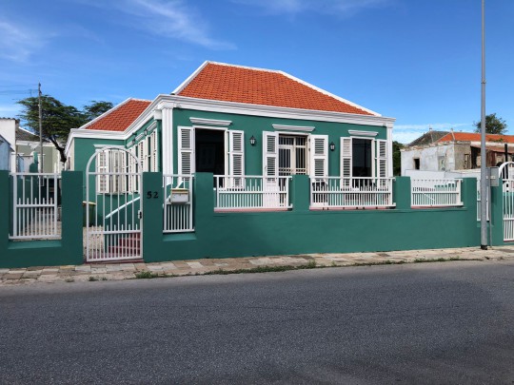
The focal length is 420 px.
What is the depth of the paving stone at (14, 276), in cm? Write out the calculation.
Opposite edges: (1, 275), (23, 274)
Actual span: about 38.6 cm
Apparent span = sqrt((23 - 1)^2 + (275 - 274)^2) = 22 px
Distance from the camera = focal length * actual span / apparent span = 420 * 38.6 / 22 = 736.9 cm
